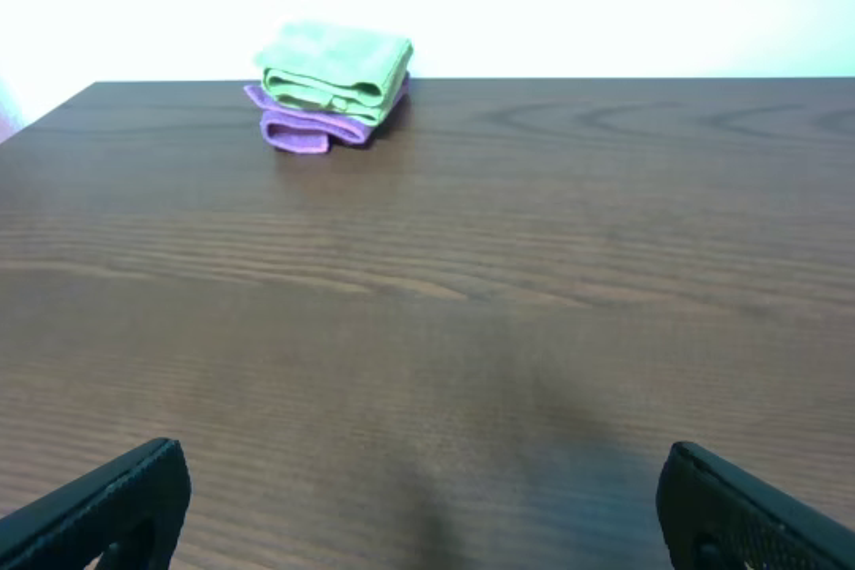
The left/right displacement of the cloth seen at x=336, y=65 relative to the tool tip is 7.3 cm to the left.
Relative to where the jaws point in the wrist view, the cloth seen at x=336, y=65 is 4.8 cm up.
The cloth seen at x=336, y=65 sits 45.5 cm from the camera.
